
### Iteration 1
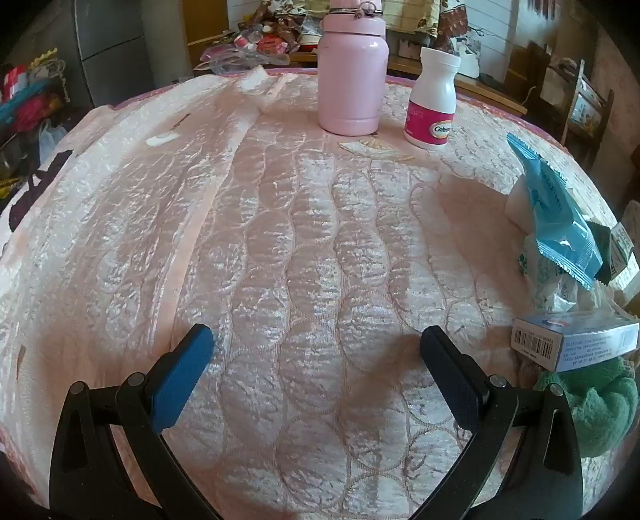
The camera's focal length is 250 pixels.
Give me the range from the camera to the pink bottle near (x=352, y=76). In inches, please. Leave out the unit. 6.5
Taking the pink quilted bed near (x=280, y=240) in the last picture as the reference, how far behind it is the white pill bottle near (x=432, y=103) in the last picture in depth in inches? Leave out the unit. 1.4

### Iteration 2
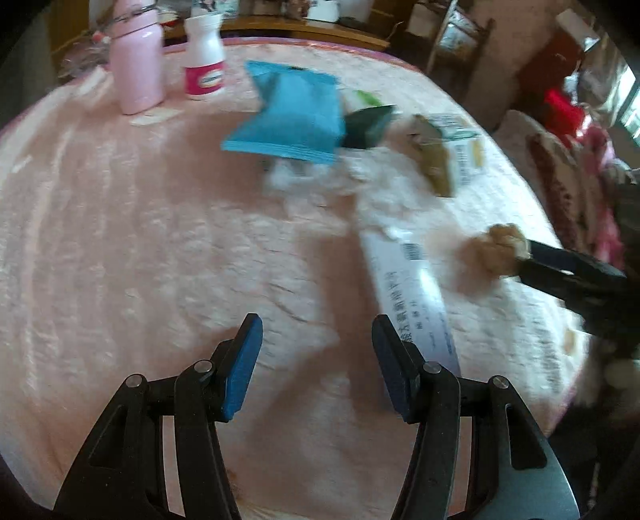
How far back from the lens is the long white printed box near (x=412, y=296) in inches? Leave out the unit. 5.3
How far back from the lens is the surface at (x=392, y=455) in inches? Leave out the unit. 3.9
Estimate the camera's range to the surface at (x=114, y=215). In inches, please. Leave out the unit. 5.1
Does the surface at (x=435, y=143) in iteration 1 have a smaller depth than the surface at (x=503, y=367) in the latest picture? no

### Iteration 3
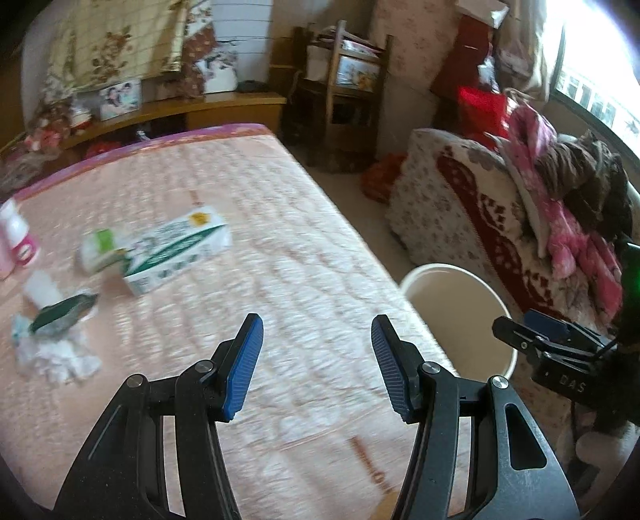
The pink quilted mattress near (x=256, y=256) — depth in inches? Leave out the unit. 10.5
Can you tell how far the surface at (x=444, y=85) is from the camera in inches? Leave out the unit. 39.9
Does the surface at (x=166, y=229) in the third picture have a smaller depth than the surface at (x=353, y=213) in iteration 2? no

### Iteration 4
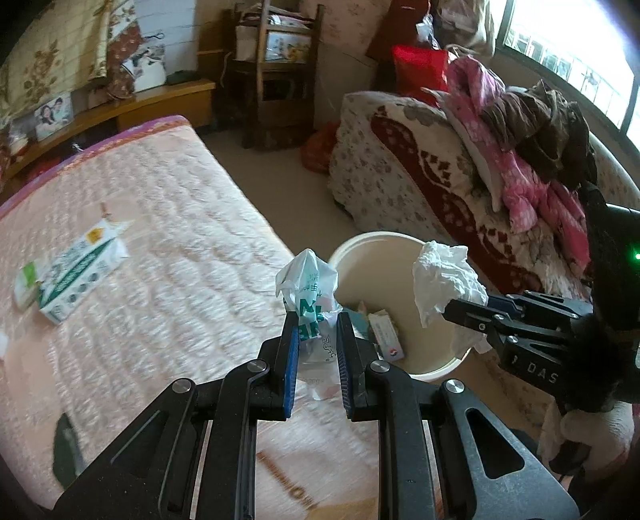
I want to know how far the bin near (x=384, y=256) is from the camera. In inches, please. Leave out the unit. 18.0
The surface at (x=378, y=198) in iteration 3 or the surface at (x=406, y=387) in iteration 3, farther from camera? surface at (x=378, y=198) in iteration 3
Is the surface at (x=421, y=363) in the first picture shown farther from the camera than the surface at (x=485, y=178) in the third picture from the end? no
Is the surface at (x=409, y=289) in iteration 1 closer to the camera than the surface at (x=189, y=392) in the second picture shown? no
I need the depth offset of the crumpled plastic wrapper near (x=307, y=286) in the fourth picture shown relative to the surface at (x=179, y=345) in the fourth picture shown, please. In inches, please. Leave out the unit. -2.4
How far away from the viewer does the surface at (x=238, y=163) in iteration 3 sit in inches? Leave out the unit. 16.4
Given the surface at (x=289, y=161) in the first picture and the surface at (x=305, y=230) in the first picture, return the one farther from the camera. surface at (x=289, y=161) in the first picture
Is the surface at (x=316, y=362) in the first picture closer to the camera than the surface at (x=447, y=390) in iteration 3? no
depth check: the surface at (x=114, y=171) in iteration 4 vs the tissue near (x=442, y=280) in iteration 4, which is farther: surface at (x=114, y=171) in iteration 4
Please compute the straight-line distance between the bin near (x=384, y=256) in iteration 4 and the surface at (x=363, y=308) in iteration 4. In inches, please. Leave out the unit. 6.0
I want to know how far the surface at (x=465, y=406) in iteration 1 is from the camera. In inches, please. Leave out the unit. 2.3
